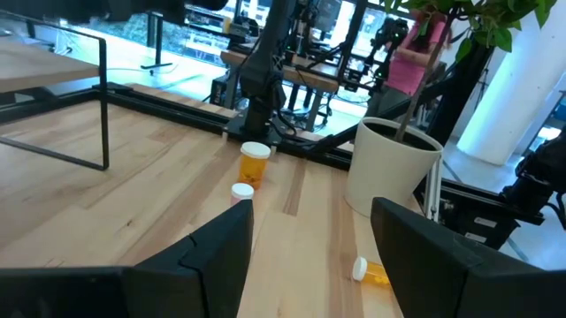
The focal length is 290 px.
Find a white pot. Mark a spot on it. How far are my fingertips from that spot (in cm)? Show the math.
Where the fingertips would meet: at (312, 211), depth ≈ 11.0 cm
White pot: at (392, 164), depth ≈ 42.0 cm
Forward = object depth - fingertip depth = 42.0 - 11.0 = 31.0 cm
Right of the fingertips ≈ 14.6 cm
Down from the fingertips ≈ -1.5 cm
Total distance = √(forward² + right² + down²) = √(31.0² + 14.6² + (-1.5)²) = 34.3 cm
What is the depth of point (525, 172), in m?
0.60
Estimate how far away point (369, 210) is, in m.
0.47
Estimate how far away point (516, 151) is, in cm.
379.6
